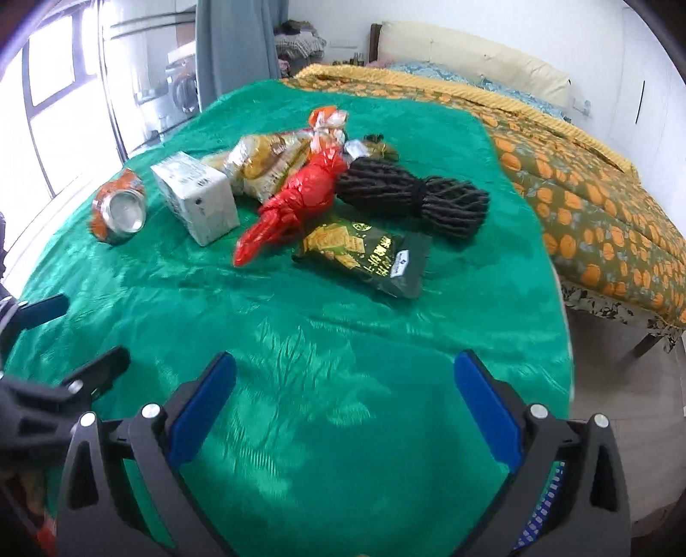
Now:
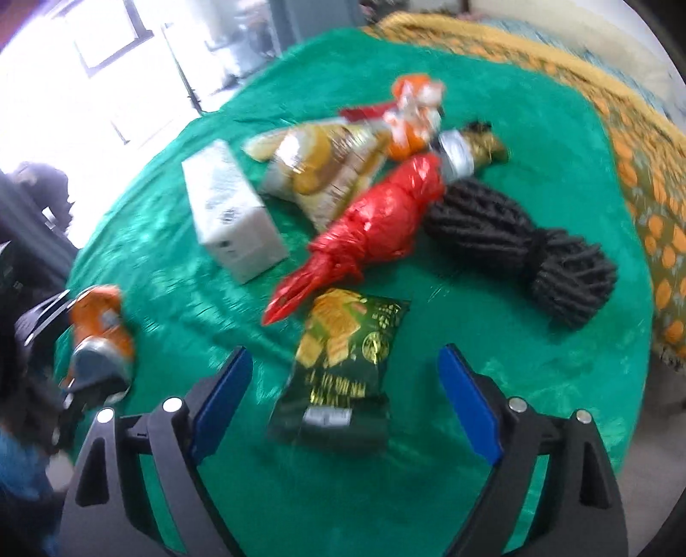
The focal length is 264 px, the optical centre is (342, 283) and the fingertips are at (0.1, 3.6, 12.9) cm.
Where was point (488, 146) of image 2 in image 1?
[381, 148]
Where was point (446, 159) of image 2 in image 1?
[349, 157]
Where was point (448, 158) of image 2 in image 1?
[350, 156]
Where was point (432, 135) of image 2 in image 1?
[339, 146]
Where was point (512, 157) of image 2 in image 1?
[402, 157]
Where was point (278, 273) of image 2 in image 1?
[232, 236]
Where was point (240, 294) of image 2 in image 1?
[202, 253]
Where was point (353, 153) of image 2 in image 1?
[285, 150]
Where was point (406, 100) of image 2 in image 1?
[319, 124]
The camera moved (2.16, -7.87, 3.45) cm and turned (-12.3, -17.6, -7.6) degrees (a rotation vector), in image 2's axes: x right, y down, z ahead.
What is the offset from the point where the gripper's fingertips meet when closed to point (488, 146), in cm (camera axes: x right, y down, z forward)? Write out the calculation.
Match in image 1: (381, 148)
Lens distortion: too large to triangulate
Depth ≈ 16.1 cm
Right of the camera ≈ 11.2 cm
Down from the camera ≈ -10.5 cm
From the fingertips = (right, down, depth) − fingertips = (11.2, -10.5, 16.1) − (0.1, 3.6, 12.9) = (11.1, -14.1, 3.2) cm
Between the fingers? no
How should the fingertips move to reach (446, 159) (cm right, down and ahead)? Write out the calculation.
Match in image 1: (349, 157)
Lens distortion: noticeable, but triangulation still works here
With the camera's turn undone = (349, 157) rotated by (12.3, 17.6, 7.6) degrees = (467, 73)
Shift in y = 73 − 159 = -86 px
Pixels from centre = 73 − 283 = -210 px
Depth = (focal length × move down − pixels from centre × move ahead) / shift = (264 × (-7.87) − (-210) × 3.45) / (-86) = (-2077.68 − (-724.5)) / (-86) = -1353.18 / (-86) = 15.7 cm
Right of the camera ≈ 7.1 cm
Down from the camera ≈ -8.4 cm
From the fingertips = (right, down, depth) − fingertips = (7.1, -8.4, 15.7) − (0.1, 3.6, 12.9) = (7.0, -12.0, 2.8) cm
Between the fingers? no
